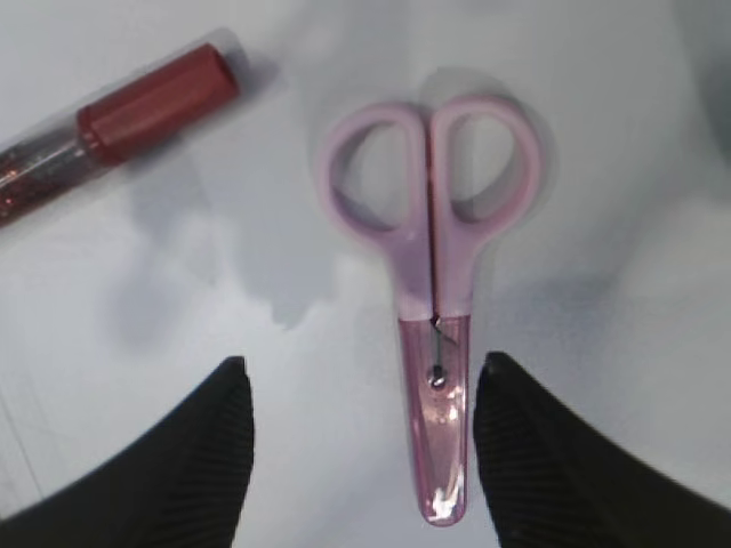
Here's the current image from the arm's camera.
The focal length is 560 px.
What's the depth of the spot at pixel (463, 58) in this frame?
Approximately 130 millimetres.

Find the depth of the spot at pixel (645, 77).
Approximately 133 millimetres.

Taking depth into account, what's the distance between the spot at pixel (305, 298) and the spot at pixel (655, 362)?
Approximately 99 millimetres.

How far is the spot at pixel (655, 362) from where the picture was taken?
Approximately 158 millimetres.

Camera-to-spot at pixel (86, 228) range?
Approximately 139 millimetres.

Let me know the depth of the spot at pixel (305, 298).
Approximately 147 millimetres.

